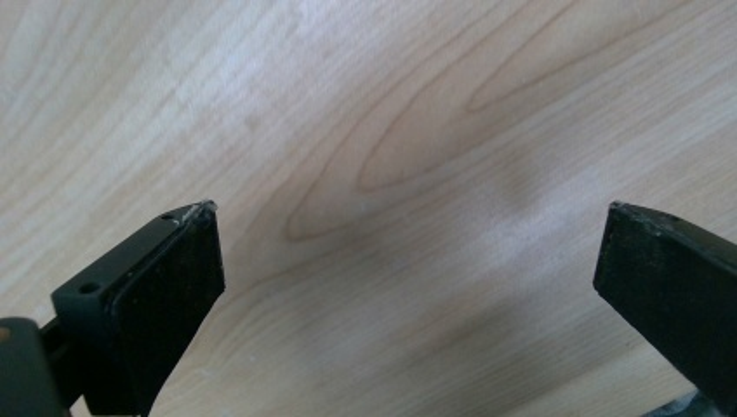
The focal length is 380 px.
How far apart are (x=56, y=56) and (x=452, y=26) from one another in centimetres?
11.4

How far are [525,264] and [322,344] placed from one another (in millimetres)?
73

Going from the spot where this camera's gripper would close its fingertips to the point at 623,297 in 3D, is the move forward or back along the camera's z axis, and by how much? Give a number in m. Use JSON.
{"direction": "back", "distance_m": 0.028}

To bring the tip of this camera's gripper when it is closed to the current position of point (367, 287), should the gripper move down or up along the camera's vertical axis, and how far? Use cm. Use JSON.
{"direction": "down", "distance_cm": 2.4}

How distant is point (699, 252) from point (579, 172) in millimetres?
49

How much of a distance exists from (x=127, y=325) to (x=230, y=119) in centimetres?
6.9

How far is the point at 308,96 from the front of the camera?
0.11 meters

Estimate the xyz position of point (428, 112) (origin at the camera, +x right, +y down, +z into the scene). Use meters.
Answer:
(0.017, -0.028, 0.108)

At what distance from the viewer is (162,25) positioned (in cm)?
10.5

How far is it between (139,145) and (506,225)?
115 mm

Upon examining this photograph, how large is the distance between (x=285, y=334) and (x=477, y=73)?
10.4 cm

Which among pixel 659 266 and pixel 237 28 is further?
pixel 237 28

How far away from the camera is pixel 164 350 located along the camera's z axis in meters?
0.07

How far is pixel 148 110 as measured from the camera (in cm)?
11.2

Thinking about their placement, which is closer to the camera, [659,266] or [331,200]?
[659,266]

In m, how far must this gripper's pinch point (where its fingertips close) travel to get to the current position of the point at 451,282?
0.03

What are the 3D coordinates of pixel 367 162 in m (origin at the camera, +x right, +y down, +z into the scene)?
(0.000, -0.014, 0.113)

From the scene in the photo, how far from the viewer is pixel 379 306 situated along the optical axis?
0.414ft

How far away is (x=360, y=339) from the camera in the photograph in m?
0.13

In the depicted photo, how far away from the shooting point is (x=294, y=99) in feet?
0.36

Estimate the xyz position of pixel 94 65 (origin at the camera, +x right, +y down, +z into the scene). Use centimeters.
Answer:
(-8.0, -4.2, 10.9)

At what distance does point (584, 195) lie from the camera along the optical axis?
112 mm

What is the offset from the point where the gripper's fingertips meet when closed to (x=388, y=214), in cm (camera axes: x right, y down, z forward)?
(-0.4, 0.0, 0.6)

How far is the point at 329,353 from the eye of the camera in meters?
0.13
